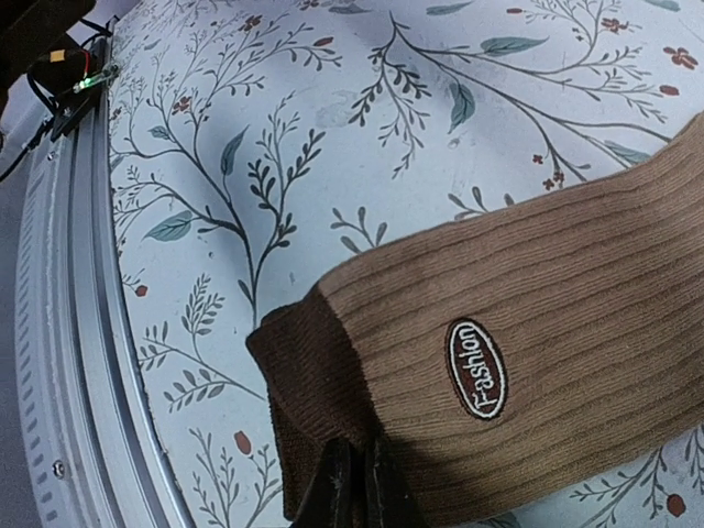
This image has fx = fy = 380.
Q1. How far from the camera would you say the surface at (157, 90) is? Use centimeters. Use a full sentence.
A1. The surface at (157, 90) has a depth from the camera of 22.5 cm.

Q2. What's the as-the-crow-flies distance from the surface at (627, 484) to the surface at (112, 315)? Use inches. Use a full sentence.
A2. In the real scene, the surface at (627, 484) and the surface at (112, 315) are separated by 8.4 in, point to point.

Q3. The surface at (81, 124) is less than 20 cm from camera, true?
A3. No.

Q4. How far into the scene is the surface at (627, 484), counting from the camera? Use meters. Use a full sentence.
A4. The range from the camera to the surface at (627, 484) is 0.070 m.

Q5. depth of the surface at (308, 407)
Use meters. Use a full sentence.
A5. Measured from the camera, the surface at (308, 407) is 0.092 m away.

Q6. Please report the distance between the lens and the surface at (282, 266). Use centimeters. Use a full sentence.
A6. The distance from the camera to the surface at (282, 266) is 13.1 cm.

